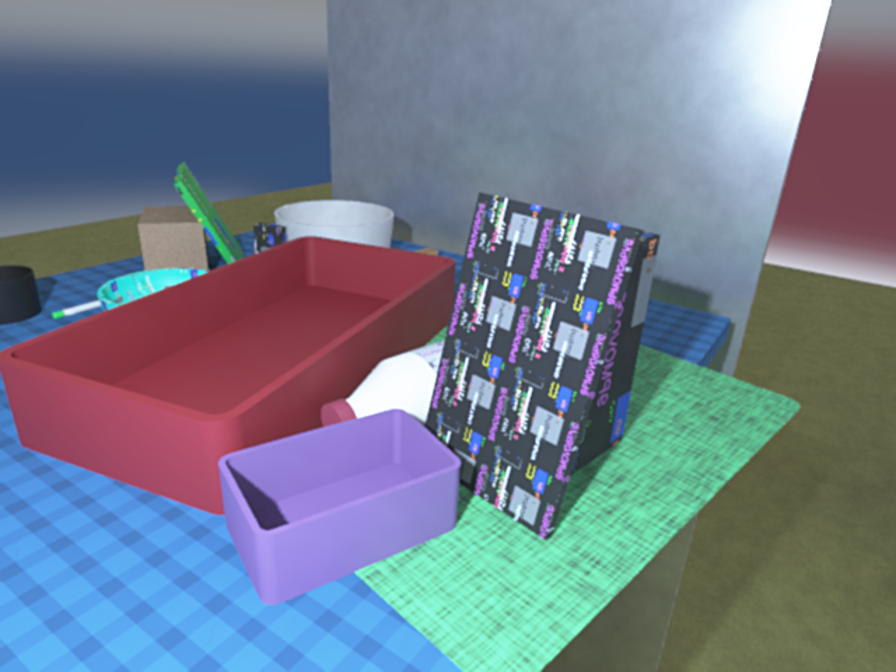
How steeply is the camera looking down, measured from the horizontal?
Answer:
About 24°.
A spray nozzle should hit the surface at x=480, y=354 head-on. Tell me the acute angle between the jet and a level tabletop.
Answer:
About 14°.
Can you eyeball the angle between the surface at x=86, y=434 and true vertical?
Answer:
About 0°.
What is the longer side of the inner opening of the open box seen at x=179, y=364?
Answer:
About 15.3 inches.
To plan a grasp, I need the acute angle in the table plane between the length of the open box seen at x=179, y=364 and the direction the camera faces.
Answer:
About 21°.
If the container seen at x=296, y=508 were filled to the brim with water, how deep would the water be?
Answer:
About 1.8 inches.
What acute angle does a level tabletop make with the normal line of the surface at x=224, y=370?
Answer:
About 90°.
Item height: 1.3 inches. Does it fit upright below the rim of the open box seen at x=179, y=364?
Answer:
Yes.
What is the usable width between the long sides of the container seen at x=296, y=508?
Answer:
About 3.0 inches.
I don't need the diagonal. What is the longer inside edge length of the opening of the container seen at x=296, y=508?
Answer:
About 4.9 inches.
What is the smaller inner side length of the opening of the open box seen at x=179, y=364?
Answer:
About 7.7 inches.
